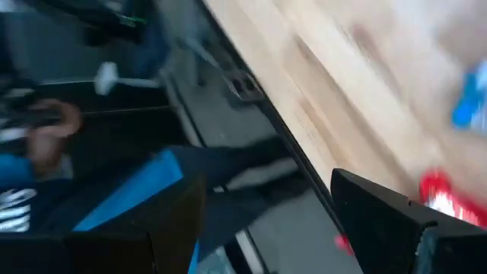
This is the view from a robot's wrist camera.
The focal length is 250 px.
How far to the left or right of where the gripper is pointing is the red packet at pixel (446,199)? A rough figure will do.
Right by 7 in.
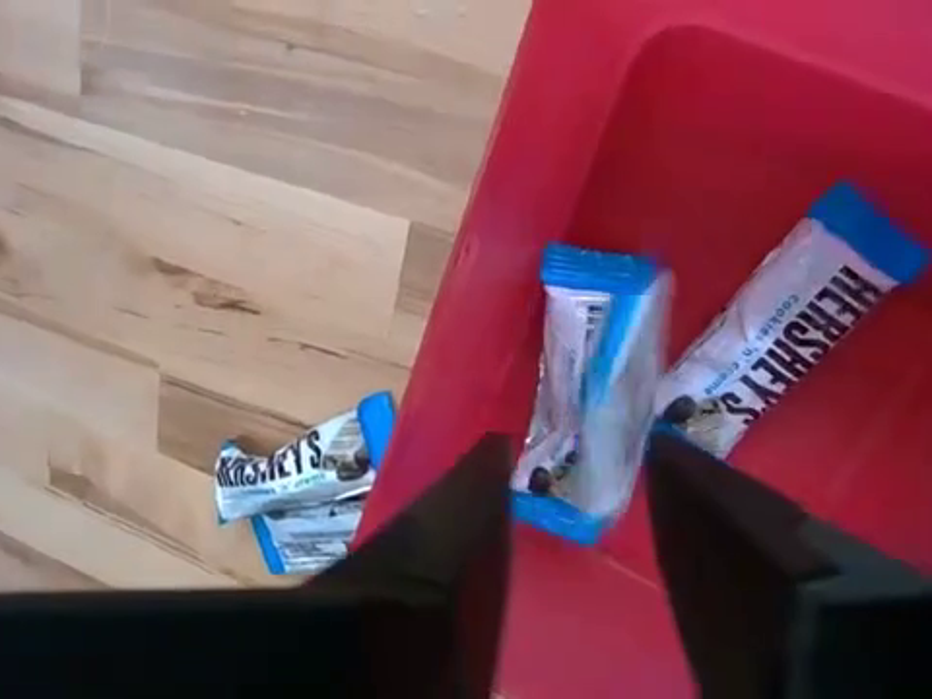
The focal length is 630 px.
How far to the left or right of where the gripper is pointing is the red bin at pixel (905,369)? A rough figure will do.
Right by 4 in.
